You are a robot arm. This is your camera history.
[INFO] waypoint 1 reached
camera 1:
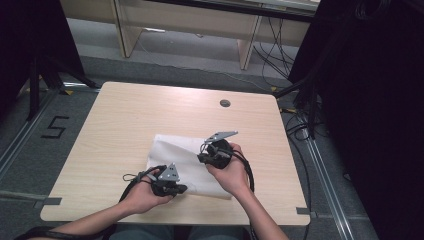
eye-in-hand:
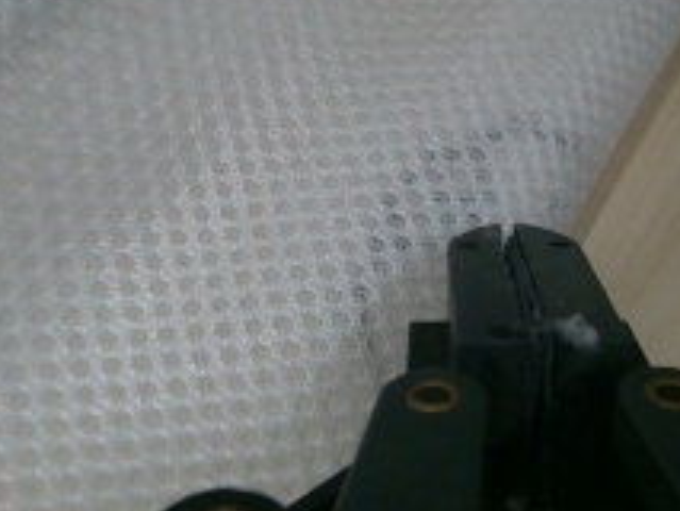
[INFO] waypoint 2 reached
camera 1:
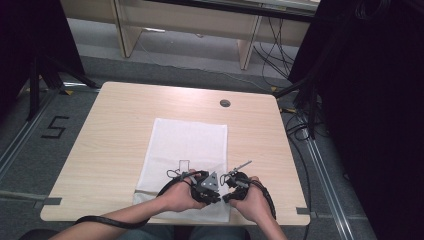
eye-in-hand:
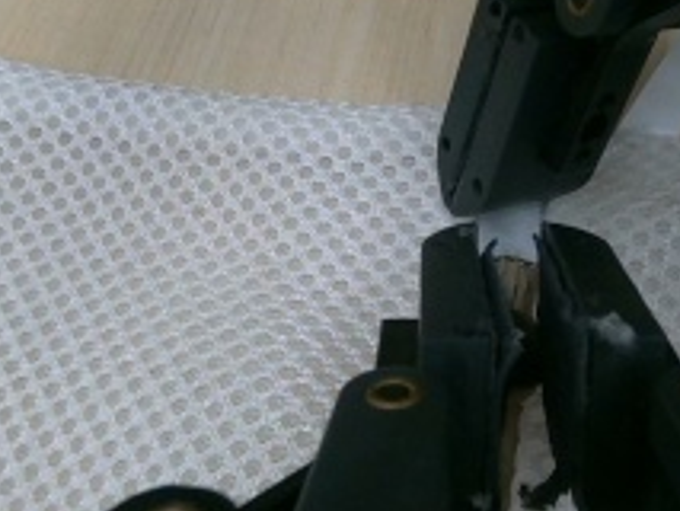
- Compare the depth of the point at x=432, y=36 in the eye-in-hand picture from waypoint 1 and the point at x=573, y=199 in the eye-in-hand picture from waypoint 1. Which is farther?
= point at x=432, y=36 in the eye-in-hand picture from waypoint 1
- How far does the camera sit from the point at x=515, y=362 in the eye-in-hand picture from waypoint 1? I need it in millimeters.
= 75
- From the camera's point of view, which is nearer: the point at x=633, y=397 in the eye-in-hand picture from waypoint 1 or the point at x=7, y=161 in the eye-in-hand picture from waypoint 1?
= point at x=633, y=397 in the eye-in-hand picture from waypoint 1
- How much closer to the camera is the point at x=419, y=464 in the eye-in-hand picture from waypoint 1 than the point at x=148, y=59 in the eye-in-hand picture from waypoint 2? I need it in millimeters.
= 101
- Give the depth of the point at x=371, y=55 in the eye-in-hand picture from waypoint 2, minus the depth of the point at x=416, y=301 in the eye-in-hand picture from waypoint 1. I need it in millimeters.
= 48
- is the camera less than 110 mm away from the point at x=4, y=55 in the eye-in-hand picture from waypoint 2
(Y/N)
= N.
